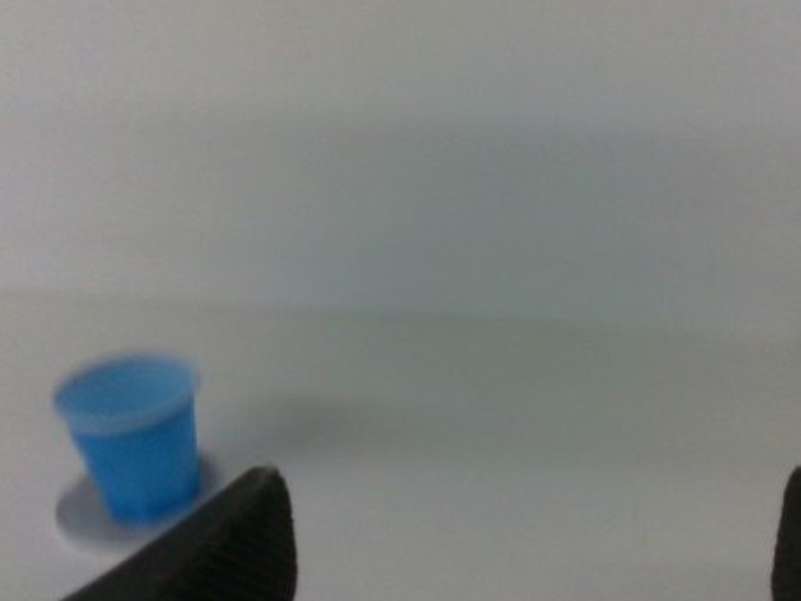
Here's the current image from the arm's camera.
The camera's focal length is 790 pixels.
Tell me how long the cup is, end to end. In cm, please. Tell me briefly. I'd put the cup at 9.2 cm.
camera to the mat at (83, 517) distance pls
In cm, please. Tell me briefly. 44.1 cm from the camera.
